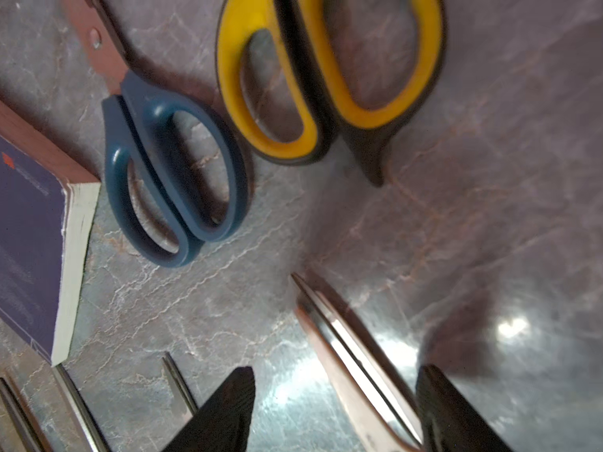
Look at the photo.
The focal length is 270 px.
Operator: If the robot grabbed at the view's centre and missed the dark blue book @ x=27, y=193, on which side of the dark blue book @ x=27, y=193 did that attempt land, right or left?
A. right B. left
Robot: A
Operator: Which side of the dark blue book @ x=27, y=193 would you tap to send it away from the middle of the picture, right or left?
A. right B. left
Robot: A
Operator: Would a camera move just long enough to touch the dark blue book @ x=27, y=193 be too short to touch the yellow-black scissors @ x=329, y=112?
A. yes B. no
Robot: B
